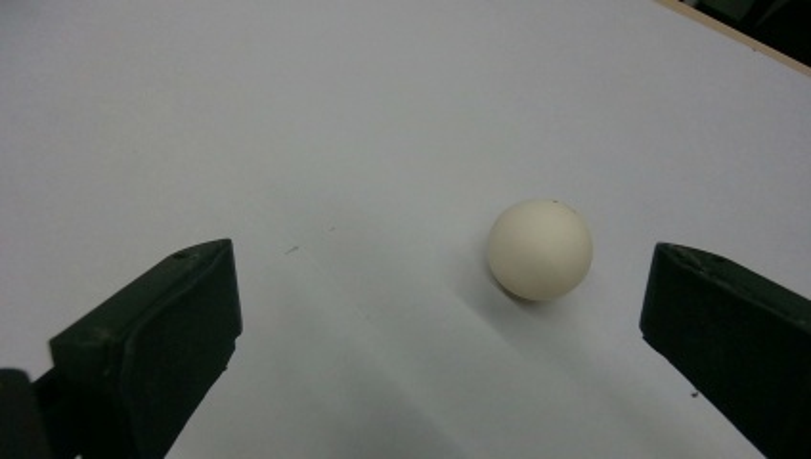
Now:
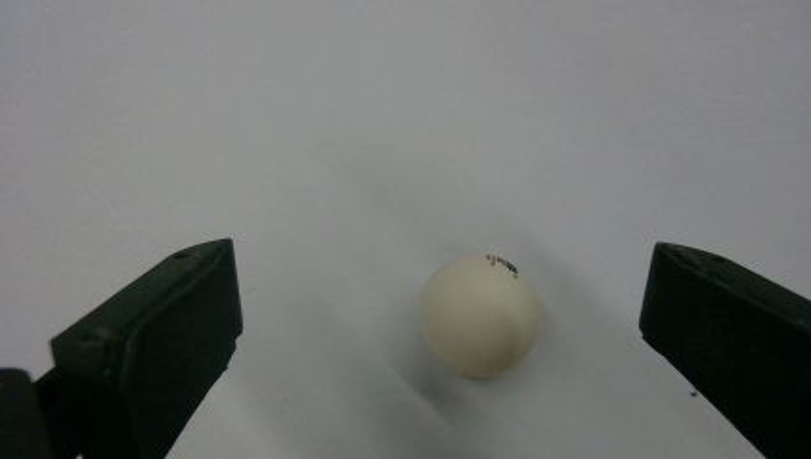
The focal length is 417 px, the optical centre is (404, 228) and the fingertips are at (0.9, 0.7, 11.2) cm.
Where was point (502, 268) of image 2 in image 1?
[562, 205]
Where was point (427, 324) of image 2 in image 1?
[496, 251]
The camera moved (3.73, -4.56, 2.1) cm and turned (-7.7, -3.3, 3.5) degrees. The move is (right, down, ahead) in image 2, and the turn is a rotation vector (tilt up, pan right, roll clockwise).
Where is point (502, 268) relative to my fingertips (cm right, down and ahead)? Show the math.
Match in image 1: (562, 205)
Lens distortion: small
With the camera's turn undone = (562, 205) rotated by (7.7, 3.3, -3.5) degrees = (590, 136)
Parallax in y = 136 - 268 = -132 px
Pixels from centre = 136 - 228 = -92 px
Depth = (focal length * move down - pixels from centre * move ahead) / parallax = (417 * (-4.56) - (-92) * 2.1) / (-132) = (-1901.52 - (-193.2)) / (-132) = -1708.32 / (-132) = 12.9 cm
Right of the camera = (x - centre x) * depth / focal length = (502 - 404) * 12.9 / 417 = 3.0 cm
Down from the camera = (y - centre y) * depth / focal length = (268 - 228) * 12.9 / 417 = 1.2 cm
Offset = (right, down, depth) - fingertips = (3.0, 1.2, 12.9) - (0.9, 0.7, 11.2) = (2.1, 0.5, 1.7) cm
Between the fingers? maybe
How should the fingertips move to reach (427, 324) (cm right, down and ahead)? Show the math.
Match in image 1: (496, 251)
Lens distortion: small
With the camera's turn undone = (496, 251) rotated by (7.7, 3.3, -3.5) degrees = (521, 188)
Parallax in y = 188 - 324 = -136 px
Pixels from centre = 188 - 228 = -40 px
Depth = (focal length * move down - pixels from centre * move ahead) / parallax = (417 * (-4.56) - (-40) * 2.1) / (-136) = (-1901.52 - (-84)) / (-136) = -1817.52 / (-136) = 13.4 cm
Right of the camera = (x - centre x) * depth / focal length = (427 - 404) * 13.4 / 417 = 0.7 cm
Down from the camera = (y - centre y) * depth / focal length = (324 - 228) * 13.4 / 417 = 3.1 cm
Offset = (right, down, depth) - fingertips = (0.7, 3.1, 13.4) - (0.9, 0.7, 11.2) = (-0.2, 2.4, 2.2) cm
Between the fingers? no
